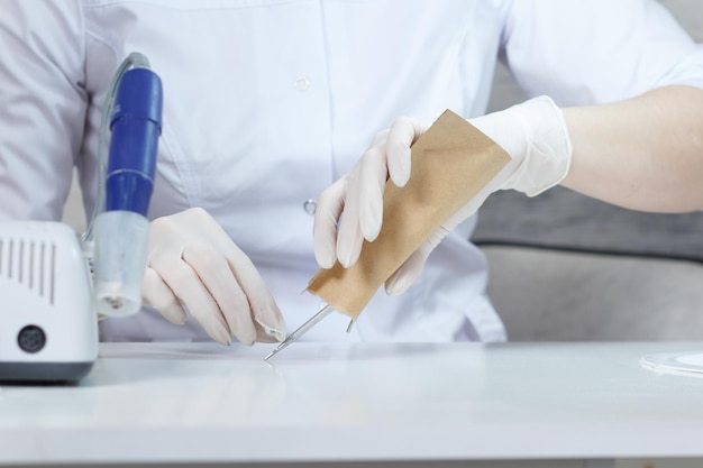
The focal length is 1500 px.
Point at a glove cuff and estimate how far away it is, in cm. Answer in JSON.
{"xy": [531, 144], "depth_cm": 109.3}
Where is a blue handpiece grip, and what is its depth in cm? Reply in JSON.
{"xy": [134, 141], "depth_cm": 83.7}
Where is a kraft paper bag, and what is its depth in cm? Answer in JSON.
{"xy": [416, 209], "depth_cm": 94.1}
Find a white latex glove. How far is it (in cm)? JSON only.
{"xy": [392, 159], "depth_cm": 96.2}
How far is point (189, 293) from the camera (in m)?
1.017
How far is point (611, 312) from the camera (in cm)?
144.6
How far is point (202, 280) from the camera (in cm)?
102.9
